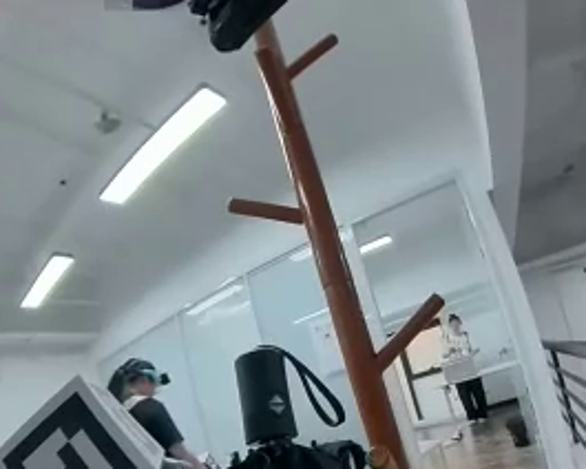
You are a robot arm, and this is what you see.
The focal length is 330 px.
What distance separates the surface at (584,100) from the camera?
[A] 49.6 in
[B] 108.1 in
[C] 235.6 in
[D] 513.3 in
[B] 108.1 in
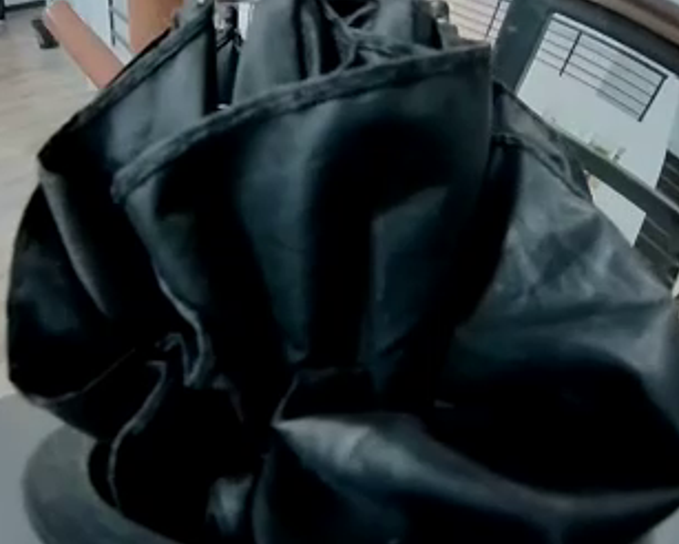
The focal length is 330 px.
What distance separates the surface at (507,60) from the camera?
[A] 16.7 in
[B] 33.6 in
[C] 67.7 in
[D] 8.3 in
[A] 16.7 in
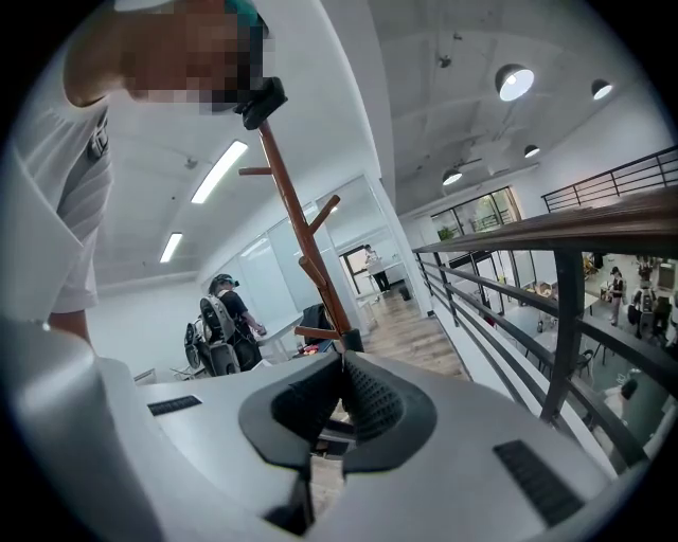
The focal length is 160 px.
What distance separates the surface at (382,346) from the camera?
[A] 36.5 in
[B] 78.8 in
[B] 78.8 in
